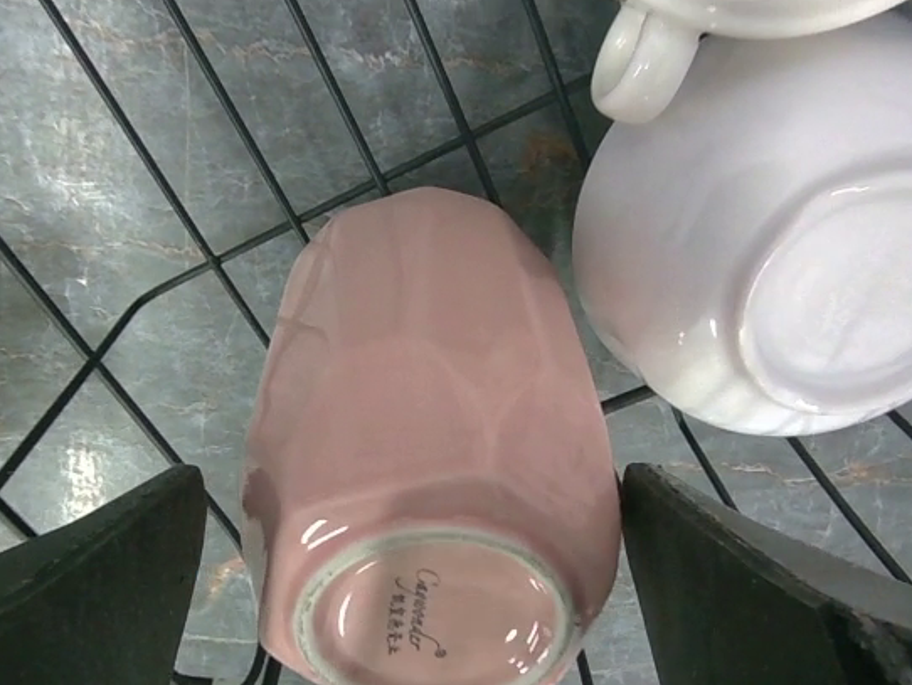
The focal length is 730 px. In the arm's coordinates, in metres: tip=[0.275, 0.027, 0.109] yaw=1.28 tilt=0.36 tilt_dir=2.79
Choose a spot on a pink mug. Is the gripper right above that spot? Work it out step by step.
Pink mug: pixel (431, 536)
Spot straight below the gripper: (412, 476)
Gap right in the image ≈ 0.002 m
Gap up in the image ≈ 0.017 m (as if seen from straight overhead; perspective puts the point's pixel below the landing spot)
Image right, in the arm's axes = (cos(yaw), sin(yaw)) = (cos(1.28), sin(1.28)) = (0.287, 0.958)
Image up, in the arm's axes = (-sin(yaw), cos(yaw)) = (-0.958, 0.287)
Move = gap right × image right + gap up × image up = 0.002 × (0.287, 0.958) + 0.017 × (-0.958, 0.287) = (-0.016, 0.007) m
New position = tip + move = (0.275, 0.027) + (-0.016, 0.007) = (0.259, 0.034) m
Distance to move = √((-0.016)² + 0.007²) = 0.017 m
Lined up (within 0.02 m)? 0.017 < 0.02, so yes
